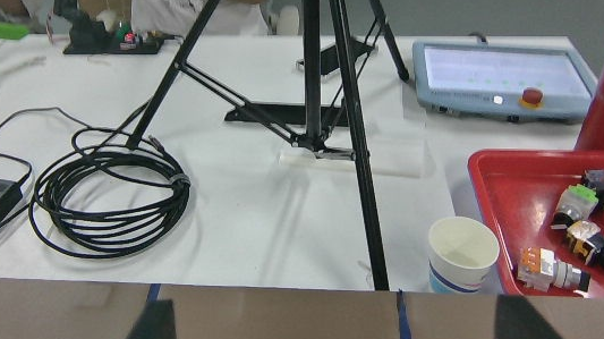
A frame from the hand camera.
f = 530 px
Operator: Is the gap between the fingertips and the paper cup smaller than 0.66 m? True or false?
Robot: true
